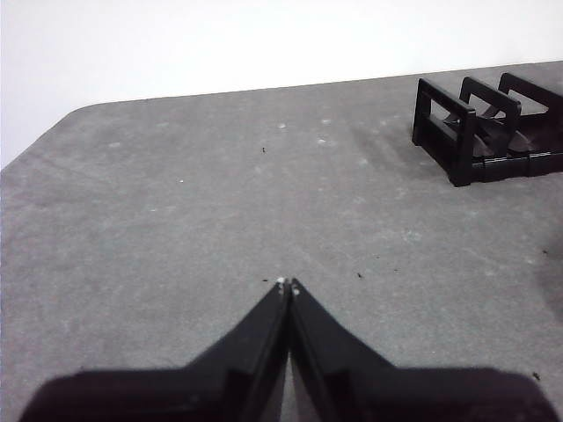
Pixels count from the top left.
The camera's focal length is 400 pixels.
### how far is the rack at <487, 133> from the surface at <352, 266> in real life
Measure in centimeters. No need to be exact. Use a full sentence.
Measured in 3D, the distance from the surface at <352, 266> to the rack at <487, 133> is 26 cm.

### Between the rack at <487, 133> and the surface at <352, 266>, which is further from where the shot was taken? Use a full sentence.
Out of the surface at <352, 266> and the rack at <487, 133>, the one further from the camera is the rack at <487, 133>.

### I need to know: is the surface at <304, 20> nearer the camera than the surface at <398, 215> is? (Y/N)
N.

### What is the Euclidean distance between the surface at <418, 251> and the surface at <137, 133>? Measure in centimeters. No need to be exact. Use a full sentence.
The surface at <418, 251> and the surface at <137, 133> are 45 cm apart.

